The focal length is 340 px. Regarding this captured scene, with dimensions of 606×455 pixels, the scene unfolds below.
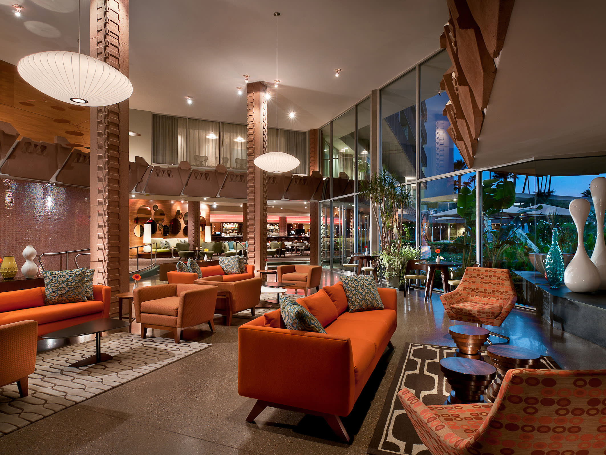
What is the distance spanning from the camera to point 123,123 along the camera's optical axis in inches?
205

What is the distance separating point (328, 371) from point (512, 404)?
4.02 ft

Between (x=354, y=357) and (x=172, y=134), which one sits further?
(x=172, y=134)

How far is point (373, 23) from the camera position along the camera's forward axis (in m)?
6.63

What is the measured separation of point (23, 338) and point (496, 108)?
497 cm

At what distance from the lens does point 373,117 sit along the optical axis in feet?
32.0

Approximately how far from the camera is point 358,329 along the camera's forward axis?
329cm

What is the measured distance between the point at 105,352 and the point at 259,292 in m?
2.37

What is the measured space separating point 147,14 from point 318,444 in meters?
7.32

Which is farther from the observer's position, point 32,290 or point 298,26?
point 298,26

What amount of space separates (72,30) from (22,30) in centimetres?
101

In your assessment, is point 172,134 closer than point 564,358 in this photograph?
No

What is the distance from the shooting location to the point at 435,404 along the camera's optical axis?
2543mm

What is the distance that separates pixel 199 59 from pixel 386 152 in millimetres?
5315

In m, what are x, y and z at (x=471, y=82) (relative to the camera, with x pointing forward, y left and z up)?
(3.31, -1.62, 1.38)

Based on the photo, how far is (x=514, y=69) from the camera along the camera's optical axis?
2804 millimetres

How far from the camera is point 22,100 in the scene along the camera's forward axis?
28.0 ft

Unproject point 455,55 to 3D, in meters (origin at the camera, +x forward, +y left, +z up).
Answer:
(3.21, -1.42, 1.60)

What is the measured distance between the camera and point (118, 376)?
10.8ft

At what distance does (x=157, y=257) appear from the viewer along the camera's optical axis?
54.2ft

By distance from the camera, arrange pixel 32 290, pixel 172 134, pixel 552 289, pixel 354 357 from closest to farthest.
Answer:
pixel 354 357, pixel 32 290, pixel 552 289, pixel 172 134

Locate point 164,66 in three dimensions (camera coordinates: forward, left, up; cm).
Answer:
(837, 338, 393)

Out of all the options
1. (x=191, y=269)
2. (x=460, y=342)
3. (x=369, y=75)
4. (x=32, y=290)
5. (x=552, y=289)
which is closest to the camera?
(x=460, y=342)
